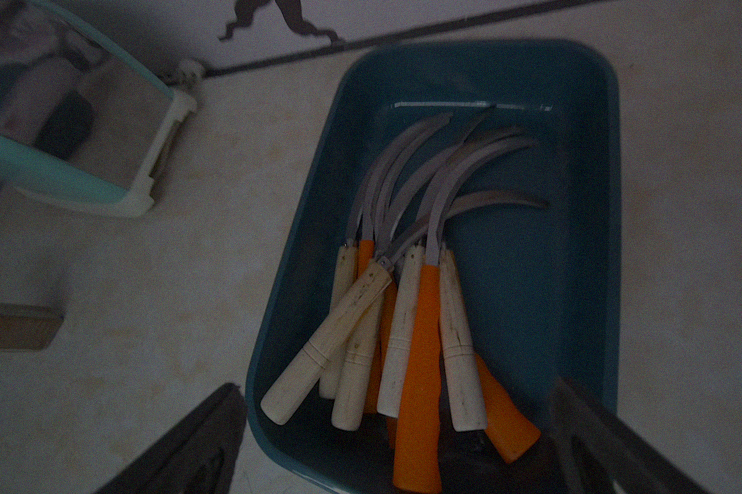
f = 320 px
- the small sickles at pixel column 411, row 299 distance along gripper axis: 150 mm.
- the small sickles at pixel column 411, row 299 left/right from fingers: Right 9 mm.
